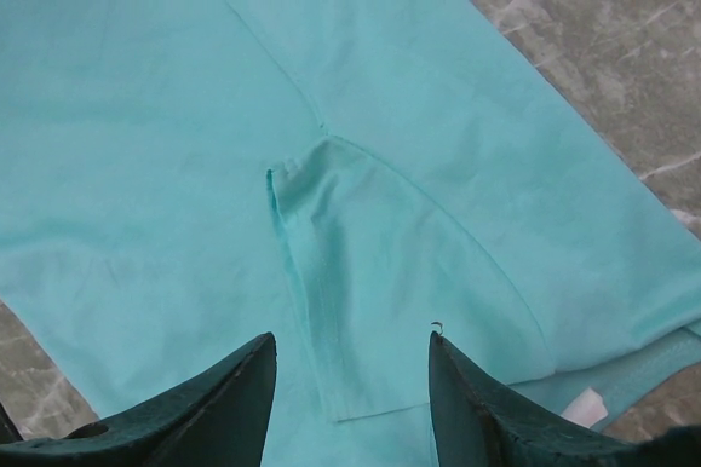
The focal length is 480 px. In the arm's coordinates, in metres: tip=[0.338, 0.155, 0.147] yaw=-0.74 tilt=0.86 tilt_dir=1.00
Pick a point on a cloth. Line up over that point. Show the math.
Cloth: at (337, 176)
Going straight down, the gripper lands at: (406, 311)
Error right in the image ≈ -0.041 m
Error up in the image ≈ 0.080 m
Image right, in the arm's axes = (cos(yaw), sin(yaw)) = (cos(-0.74), sin(-0.74)) = (0.738, -0.674)
Image up, in the arm's axes = (-sin(yaw), cos(yaw)) = (0.674, 0.738)
Move = error right × image right + error up × image up = -0.041 × (0.738, -0.674) + 0.080 × (0.674, 0.738) = (0.024, 0.087) m
New position = tip + move = (0.338, 0.155) + (0.024, 0.087) = (0.362, 0.242) m
Length of the move = √(0.024² + 0.087²) = 0.090 m
Lined up before the move (within 0.02 m)? 0.090 ≥ 0.02, so no
